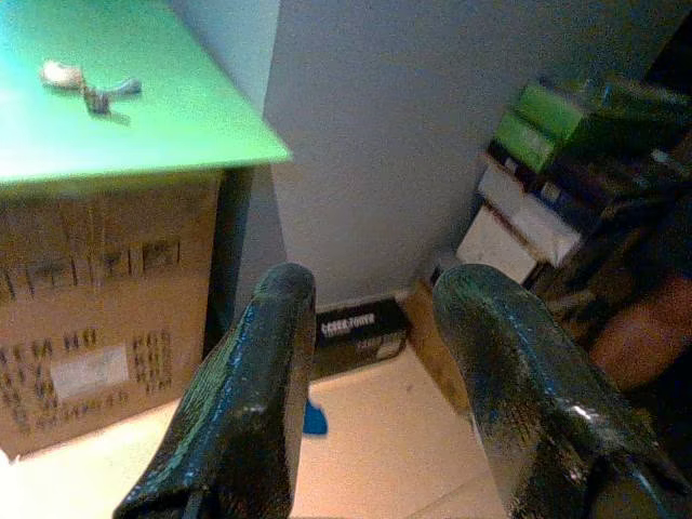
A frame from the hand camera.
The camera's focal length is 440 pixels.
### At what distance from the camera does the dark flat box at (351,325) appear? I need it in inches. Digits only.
36.5

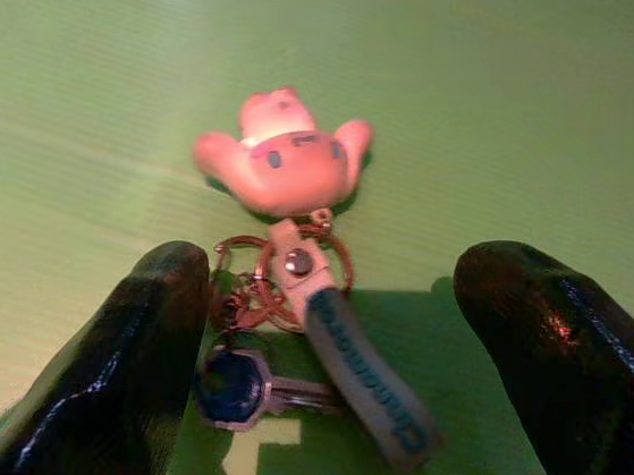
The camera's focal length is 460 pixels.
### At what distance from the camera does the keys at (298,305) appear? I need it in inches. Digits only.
4.5

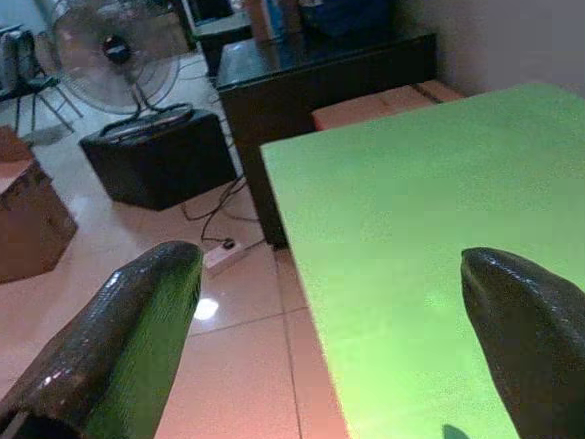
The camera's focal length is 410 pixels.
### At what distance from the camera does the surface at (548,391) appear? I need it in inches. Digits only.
2.7

